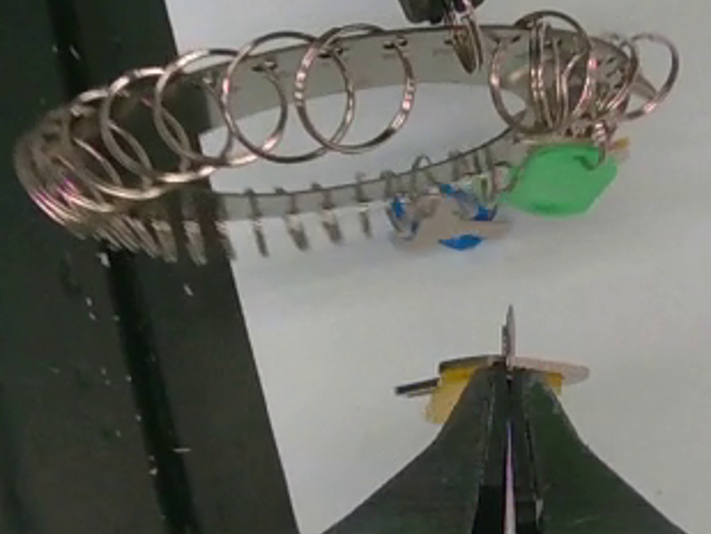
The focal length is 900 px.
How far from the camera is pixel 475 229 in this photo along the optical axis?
346mm

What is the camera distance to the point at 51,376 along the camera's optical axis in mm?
339

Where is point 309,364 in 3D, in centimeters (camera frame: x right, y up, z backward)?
(-1.6, -3.6, -33.9)

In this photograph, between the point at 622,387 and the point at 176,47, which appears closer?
the point at 622,387

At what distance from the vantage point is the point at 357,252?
347 millimetres

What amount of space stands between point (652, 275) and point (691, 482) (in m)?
0.08

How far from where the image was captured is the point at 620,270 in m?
0.34

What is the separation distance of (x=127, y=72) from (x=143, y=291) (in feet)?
0.28

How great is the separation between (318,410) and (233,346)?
1.57 inches

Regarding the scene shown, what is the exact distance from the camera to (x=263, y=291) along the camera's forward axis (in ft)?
1.13

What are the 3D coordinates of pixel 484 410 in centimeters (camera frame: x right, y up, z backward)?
(1.7, -1.9, -11.7)

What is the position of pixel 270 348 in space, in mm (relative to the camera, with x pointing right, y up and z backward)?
(-30, -30, -341)

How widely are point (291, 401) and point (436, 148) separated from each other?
11.1cm

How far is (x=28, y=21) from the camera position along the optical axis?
36.5 cm

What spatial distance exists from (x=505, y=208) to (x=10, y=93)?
0.619 ft

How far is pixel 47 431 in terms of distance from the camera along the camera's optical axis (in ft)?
1.10

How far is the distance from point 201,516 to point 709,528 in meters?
0.19

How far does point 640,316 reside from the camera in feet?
1.11

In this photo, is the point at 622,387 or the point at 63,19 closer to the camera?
the point at 622,387

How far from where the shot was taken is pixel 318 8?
1.205 ft
